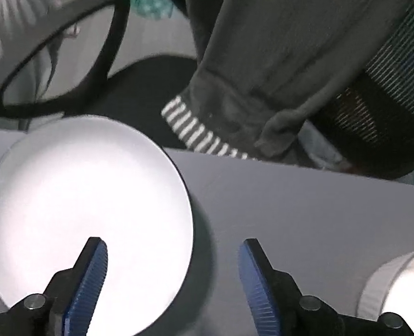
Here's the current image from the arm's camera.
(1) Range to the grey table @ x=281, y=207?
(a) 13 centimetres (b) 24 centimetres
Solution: b
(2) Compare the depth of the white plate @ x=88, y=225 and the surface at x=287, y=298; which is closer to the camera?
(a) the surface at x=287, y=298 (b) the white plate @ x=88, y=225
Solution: a
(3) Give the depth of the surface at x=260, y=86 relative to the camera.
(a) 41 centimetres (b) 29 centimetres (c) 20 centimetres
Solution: a
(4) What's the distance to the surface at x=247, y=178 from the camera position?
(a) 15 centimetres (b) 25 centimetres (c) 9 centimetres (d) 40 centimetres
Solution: b
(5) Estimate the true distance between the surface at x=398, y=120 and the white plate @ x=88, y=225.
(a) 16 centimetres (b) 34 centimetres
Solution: b
